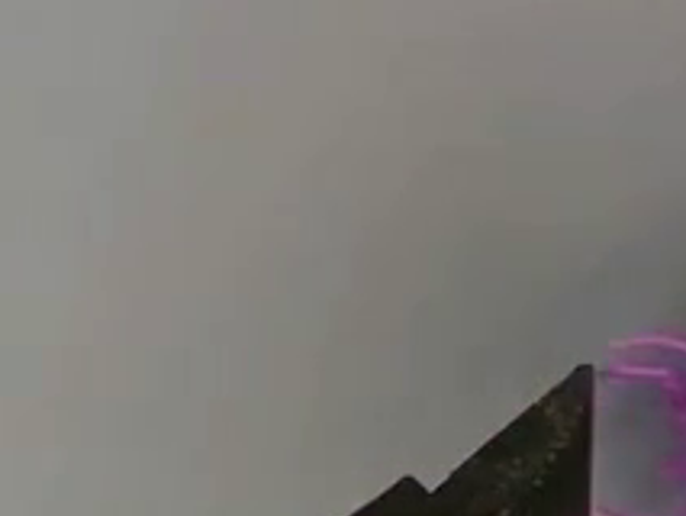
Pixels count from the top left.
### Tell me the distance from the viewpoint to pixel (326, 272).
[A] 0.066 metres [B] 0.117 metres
B

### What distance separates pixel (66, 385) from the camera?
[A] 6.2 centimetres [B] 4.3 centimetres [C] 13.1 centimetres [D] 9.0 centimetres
C

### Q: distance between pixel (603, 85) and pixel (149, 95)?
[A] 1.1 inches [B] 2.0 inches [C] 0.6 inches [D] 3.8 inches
B

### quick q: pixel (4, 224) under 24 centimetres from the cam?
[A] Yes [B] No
A

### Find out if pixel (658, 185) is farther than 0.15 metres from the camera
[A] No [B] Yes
A

